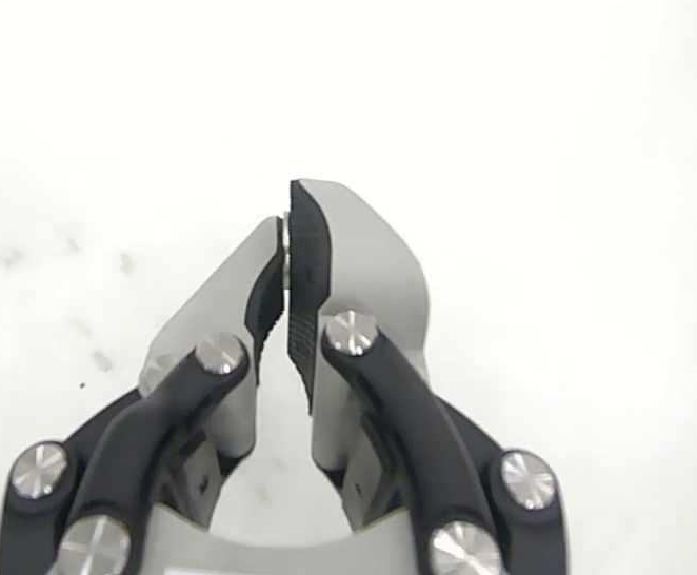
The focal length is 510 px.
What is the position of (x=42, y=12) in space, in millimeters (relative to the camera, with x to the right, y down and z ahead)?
(-126, -115, 179)

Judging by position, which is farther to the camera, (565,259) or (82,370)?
(565,259)

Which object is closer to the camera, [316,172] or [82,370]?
[82,370]

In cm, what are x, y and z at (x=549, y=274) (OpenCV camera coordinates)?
(6.9, -0.5, 18.7)

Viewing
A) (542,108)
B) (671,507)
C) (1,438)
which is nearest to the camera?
(1,438)

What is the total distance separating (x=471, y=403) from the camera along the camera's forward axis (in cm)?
17.5

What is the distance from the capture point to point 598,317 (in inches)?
7.34

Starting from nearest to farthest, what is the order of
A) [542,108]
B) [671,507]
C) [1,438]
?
[1,438]
[671,507]
[542,108]

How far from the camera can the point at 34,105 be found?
0.171m

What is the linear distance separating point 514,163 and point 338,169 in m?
0.065

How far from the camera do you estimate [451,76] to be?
198mm

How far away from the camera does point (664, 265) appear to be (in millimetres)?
194

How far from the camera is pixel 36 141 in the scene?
16.9 centimetres

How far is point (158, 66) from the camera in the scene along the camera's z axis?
0.596 feet

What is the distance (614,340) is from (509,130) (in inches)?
3.22

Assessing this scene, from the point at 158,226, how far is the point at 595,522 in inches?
6.57

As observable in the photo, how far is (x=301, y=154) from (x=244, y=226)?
3.5cm

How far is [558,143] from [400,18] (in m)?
0.079

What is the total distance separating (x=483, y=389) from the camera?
17.6cm

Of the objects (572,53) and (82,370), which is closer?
(82,370)

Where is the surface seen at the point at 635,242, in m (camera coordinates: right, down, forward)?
(0.102, -0.017, 0.194)

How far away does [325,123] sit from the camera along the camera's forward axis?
7.35 inches

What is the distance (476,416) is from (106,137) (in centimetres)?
16.1
